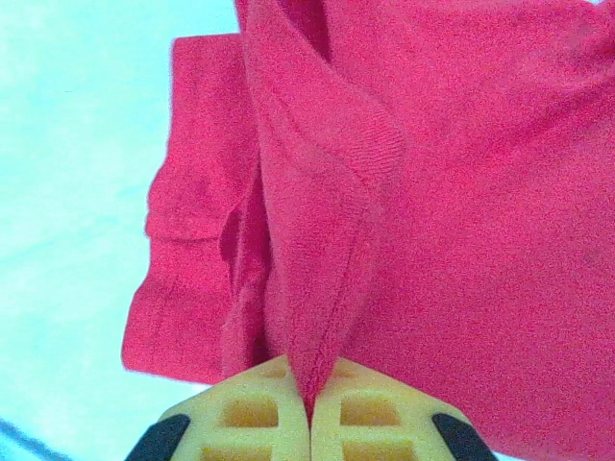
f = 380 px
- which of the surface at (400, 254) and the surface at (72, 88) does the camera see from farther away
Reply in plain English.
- Of the two, the surface at (400, 254) and the surface at (72, 88), the farther is the surface at (72, 88).
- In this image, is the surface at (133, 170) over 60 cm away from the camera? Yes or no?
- no
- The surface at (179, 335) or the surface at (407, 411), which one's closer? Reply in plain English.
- Out of the surface at (407, 411) and the surface at (179, 335), closest to the camera is the surface at (407, 411).
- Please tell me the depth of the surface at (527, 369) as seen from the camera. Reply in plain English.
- The z-distance from the camera to the surface at (527, 369) is 19 cm.
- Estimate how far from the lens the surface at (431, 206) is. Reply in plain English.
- As far as I can tell, the surface at (431, 206) is 20 cm from the camera.
